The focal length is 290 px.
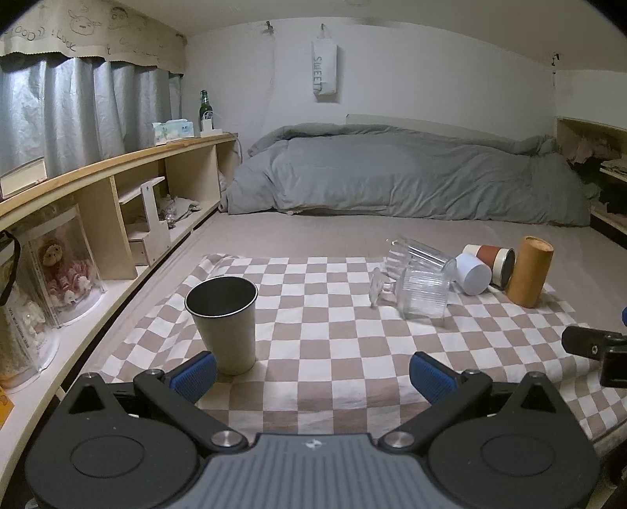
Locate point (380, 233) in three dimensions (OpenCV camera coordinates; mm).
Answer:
(230, -180, 981)

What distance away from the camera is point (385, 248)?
865 mm

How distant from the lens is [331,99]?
1257 millimetres

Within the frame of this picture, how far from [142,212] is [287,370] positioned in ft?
2.030

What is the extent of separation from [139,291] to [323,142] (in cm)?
98.5

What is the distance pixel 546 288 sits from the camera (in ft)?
1.627

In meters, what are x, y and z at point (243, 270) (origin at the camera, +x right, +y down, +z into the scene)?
(-0.142, -0.030, 0.582)

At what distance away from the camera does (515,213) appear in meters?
1.089

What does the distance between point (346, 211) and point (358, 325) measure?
2.564 ft

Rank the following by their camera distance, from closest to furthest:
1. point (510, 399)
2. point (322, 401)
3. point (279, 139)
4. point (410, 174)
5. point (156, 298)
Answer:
point (510, 399)
point (322, 401)
point (156, 298)
point (410, 174)
point (279, 139)

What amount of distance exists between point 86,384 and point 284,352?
318 mm

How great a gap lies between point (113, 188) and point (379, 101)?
1.307 meters

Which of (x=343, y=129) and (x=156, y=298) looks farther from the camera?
(x=343, y=129)

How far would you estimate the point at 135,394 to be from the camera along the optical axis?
0.272ft

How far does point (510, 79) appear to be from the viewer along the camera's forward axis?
108.8 centimetres

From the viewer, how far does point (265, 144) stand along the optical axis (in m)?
1.250

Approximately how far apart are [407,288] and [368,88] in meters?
1.291

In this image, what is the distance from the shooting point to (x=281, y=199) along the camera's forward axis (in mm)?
1104

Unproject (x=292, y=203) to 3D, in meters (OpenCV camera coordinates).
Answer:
(-0.082, -0.317, 1.101)

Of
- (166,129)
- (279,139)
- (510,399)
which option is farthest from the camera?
(279,139)

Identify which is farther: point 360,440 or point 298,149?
point 298,149

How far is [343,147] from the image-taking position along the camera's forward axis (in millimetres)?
1176

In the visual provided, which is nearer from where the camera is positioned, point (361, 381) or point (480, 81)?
point (361, 381)
